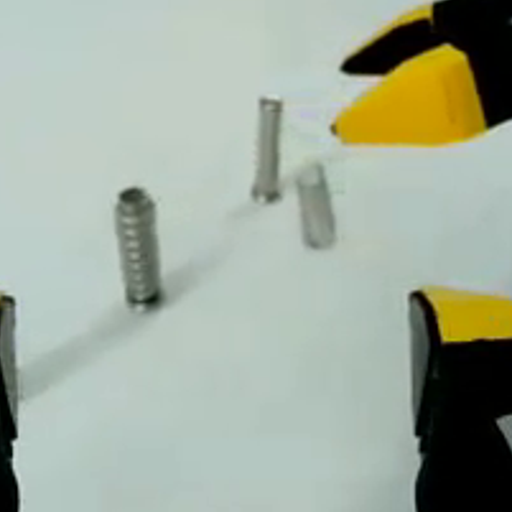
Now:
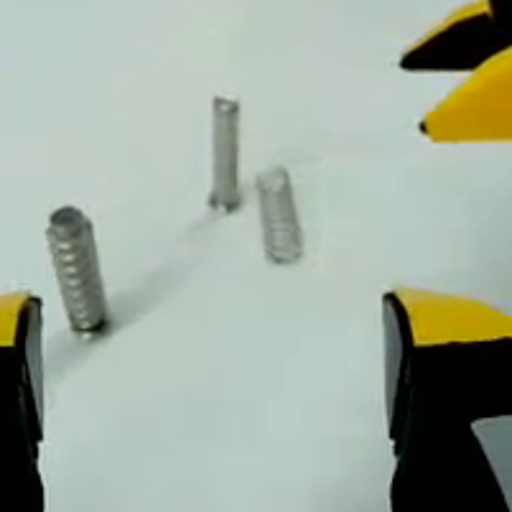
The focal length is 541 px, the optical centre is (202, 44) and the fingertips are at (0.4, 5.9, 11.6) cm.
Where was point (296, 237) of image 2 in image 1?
[332, 229]
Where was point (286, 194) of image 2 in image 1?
[322, 189]
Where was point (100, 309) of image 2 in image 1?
[155, 284]
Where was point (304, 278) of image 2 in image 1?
[338, 269]
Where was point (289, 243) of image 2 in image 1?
[325, 234]
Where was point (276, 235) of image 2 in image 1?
[313, 226]
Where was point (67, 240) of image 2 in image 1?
[132, 216]
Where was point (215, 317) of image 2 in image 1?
[255, 296]
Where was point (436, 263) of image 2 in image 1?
[466, 258]
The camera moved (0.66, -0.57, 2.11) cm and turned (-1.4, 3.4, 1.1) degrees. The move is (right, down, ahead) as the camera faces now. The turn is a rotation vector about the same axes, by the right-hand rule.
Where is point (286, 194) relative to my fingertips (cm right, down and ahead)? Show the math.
Match in image 1: (322, 189)
Lens distortion: small
Corrected for the turn = (322, 189) rotated by (1.4, -3.4, -1.1) degrees = (291, 171)
Shift in y = 171 − 194 = -23 px
Pixels from centre = 171 − 44 = 127 px
Depth = (focal length × move down − pixels from centre × move ahead) ÷ shift = (541 × (-0.57) − 127 × 2.11) ÷ (-23) = (-308.37 − 267.97) ÷ (-23) = -576.34 ÷ (-23) = 25.1 cm
Right of the camera ≈ 4.0 cm
Down from the camera ≈ 7.2 cm
From the fingertips = (right, down, depth) − fingertips = (4.0, 7.2, 25.1) − (0.4, 5.9, 11.6) = (3.6, 1.3, 13.5) cm
Between the fingers? no
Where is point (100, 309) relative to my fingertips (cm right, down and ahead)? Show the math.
Match in image 1: (155, 284)
Lens distortion: too large to triangulate
Depth ≈ 18.0 cm
Right of the camera ≈ -3.8 cm
Down from the camera ≈ 9.8 cm
From the fingertips = (right, down, depth) − fingertips = (-3.8, 9.8, 18.0) − (0.4, 5.9, 11.6) = (-4.2, 3.9, 6.4) cm
Between the fingers? no
